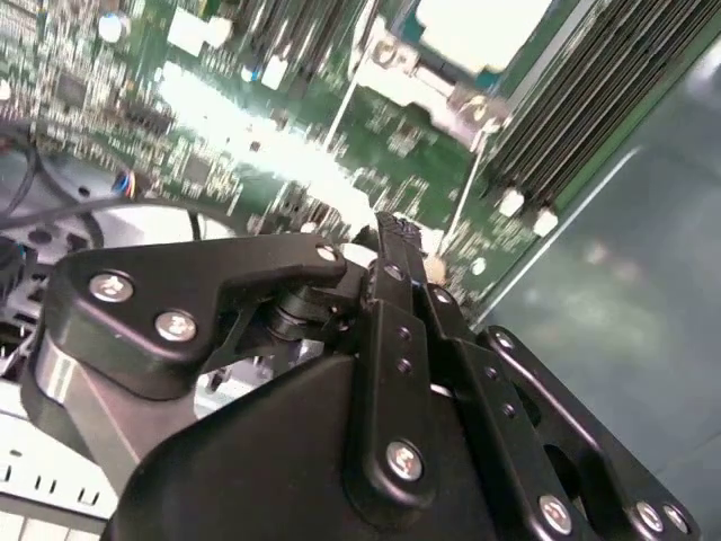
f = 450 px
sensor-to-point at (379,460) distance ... 0.060 m.
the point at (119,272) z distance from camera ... 0.072 m.
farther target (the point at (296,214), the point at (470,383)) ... The point at (296,214).
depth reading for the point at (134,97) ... 0.189 m.
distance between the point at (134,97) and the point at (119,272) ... 0.150 m.
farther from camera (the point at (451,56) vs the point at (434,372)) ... The point at (451,56).
